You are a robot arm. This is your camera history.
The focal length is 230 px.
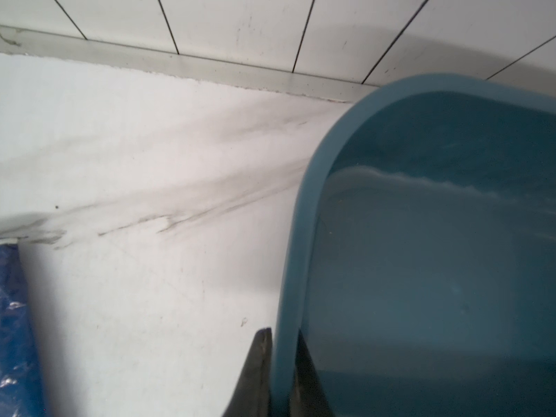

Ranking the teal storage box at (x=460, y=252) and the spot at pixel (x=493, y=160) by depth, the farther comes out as the teal storage box at (x=460, y=252).
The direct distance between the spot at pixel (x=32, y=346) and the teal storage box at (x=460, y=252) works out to 22.8 cm.
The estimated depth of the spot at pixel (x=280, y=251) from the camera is 13.4 cm.
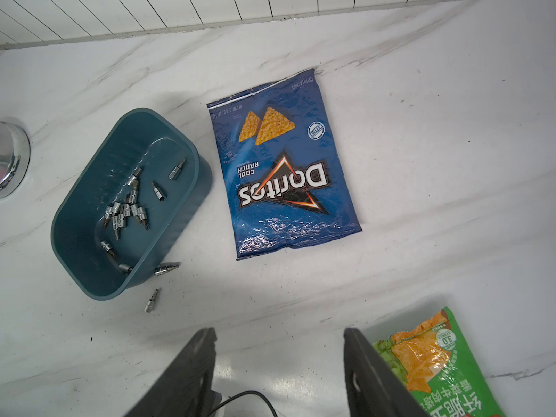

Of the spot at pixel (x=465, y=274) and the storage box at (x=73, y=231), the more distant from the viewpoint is the storage box at (x=73, y=231).
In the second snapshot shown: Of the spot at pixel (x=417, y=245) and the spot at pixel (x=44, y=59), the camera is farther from the spot at pixel (x=44, y=59).
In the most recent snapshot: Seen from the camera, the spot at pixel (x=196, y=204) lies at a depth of 35.2 cm.
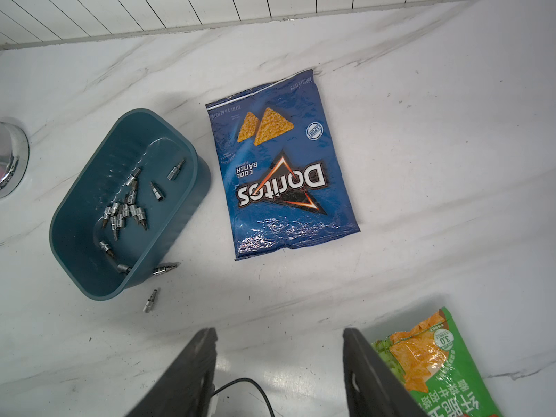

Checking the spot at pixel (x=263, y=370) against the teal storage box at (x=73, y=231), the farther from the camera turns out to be the teal storage box at (x=73, y=231).
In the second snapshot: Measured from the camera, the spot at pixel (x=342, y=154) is 33.3 cm away.
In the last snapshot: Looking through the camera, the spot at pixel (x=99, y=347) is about 37.5 cm away.
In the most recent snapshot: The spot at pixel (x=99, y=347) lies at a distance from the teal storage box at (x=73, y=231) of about 17.8 cm.
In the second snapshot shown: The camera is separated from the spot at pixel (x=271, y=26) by 38.3 cm.
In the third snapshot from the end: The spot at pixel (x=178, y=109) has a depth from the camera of 13.5 cm.
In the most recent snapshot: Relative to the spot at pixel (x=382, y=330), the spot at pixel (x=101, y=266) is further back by 8.3 cm.
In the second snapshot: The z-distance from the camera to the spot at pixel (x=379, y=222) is 31.1 cm.
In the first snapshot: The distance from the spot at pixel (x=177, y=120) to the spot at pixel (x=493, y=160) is 16.8 cm.
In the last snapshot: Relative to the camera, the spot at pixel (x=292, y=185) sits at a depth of 32.1 cm.
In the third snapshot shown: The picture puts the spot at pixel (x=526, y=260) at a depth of 27.4 cm.
